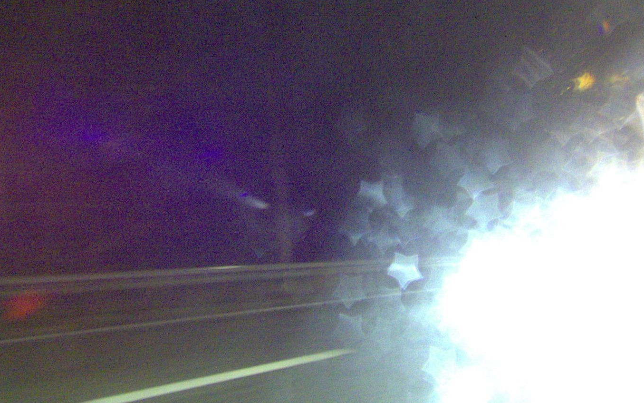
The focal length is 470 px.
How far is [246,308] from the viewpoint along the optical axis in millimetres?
8949

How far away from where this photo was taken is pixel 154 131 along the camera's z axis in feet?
77.0

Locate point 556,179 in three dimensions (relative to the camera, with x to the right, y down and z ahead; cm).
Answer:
(2911, -269, 5716)

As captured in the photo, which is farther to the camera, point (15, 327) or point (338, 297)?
point (338, 297)

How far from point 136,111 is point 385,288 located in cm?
694

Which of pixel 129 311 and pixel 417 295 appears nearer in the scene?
pixel 129 311

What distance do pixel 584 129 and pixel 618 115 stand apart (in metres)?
2.04

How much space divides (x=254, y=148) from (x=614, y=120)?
22791 mm

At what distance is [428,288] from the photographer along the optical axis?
1202 centimetres

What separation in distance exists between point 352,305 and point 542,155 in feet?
181

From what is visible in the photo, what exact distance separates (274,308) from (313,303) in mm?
902

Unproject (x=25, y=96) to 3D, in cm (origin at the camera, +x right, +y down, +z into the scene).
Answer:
(-578, -196, 975)

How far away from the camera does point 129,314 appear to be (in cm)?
846

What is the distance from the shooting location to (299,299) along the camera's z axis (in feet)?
32.1

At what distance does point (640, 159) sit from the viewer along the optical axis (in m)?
27.2

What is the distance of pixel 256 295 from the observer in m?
11.0

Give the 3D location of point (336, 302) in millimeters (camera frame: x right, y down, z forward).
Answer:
(323, 2128, 10196)

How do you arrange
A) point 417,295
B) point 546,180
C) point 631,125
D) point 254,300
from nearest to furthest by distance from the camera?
point 254,300 < point 417,295 < point 631,125 < point 546,180

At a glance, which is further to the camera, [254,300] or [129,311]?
[254,300]

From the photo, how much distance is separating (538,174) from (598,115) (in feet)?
95.7

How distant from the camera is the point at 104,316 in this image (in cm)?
803

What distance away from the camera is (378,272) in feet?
44.6

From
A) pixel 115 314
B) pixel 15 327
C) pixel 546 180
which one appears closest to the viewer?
pixel 15 327
